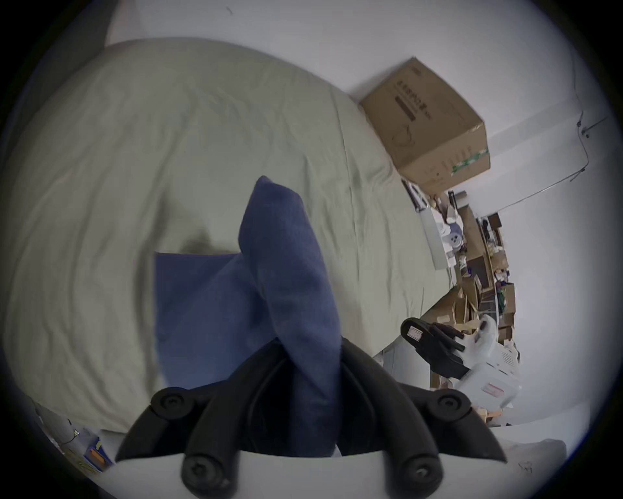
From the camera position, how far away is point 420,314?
478mm

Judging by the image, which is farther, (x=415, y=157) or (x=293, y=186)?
(x=415, y=157)

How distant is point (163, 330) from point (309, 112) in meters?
0.611

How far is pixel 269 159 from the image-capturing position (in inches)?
12.15

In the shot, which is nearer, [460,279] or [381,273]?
[381,273]

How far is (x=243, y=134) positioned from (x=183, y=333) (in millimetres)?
339

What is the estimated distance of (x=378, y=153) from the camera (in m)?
0.672

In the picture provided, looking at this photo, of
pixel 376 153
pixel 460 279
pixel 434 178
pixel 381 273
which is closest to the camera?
pixel 381 273

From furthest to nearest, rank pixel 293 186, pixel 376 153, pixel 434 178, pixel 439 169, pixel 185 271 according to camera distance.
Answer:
pixel 434 178
pixel 439 169
pixel 376 153
pixel 293 186
pixel 185 271

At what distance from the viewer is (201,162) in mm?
229

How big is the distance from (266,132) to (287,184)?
137mm

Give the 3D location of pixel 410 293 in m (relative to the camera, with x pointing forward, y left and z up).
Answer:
(0.467, -0.281, -0.123)

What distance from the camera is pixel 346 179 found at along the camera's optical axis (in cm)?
43.4

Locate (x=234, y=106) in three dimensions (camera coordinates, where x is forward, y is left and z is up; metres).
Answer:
(0.298, 0.167, 0.312)

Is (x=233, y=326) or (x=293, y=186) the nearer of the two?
(x=233, y=326)

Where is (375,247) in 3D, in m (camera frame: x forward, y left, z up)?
(0.416, -0.149, 0.007)

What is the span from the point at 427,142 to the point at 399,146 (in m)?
0.147

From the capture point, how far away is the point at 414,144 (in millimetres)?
670

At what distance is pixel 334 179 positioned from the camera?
0.402 m

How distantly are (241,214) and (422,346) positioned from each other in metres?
0.324

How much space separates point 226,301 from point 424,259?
26.17 inches

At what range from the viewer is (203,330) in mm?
164

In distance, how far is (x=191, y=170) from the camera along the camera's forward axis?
217 mm
